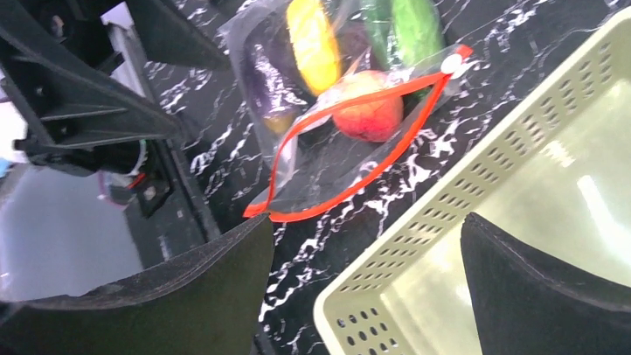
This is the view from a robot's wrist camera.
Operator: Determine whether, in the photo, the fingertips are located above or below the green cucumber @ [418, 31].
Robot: below
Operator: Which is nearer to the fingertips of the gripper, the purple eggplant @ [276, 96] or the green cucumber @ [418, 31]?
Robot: green cucumber
